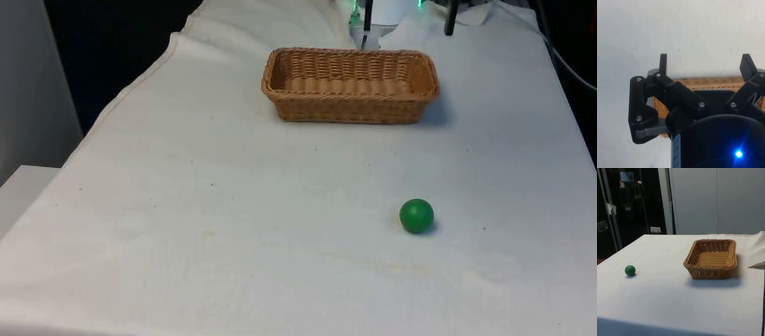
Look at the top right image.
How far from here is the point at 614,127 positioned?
659 millimetres

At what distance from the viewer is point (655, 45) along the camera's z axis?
505 mm

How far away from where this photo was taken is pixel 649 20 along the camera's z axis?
1.533ft

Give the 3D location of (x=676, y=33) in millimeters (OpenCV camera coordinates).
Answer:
(-11, -116, 489)

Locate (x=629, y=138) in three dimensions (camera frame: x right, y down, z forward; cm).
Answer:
(-16.9, 18.0, 69.5)

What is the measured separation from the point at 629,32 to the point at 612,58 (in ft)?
0.267

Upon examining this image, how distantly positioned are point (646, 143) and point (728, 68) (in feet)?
1.239

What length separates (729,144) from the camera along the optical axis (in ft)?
0.339

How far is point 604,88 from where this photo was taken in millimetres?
568

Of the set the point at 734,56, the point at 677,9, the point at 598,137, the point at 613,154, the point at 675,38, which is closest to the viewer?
the point at 677,9

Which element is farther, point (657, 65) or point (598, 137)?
point (598, 137)

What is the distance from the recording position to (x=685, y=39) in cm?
49.9

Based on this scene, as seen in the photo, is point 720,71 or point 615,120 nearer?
point 720,71

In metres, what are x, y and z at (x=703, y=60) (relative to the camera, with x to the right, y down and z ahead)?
(0.056, -0.059, 0.537)

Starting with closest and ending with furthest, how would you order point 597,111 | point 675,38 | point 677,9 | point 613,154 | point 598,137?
point 677,9 < point 675,38 < point 597,111 < point 598,137 < point 613,154

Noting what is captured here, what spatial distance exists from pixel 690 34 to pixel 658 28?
7.5cm

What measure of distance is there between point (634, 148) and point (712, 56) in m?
0.419

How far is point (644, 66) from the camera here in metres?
0.536

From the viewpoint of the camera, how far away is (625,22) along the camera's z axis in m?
0.467

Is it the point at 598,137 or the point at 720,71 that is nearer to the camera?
the point at 720,71

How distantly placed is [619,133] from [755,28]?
1.637ft

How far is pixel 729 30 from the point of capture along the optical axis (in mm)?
493

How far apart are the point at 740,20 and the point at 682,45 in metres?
0.142
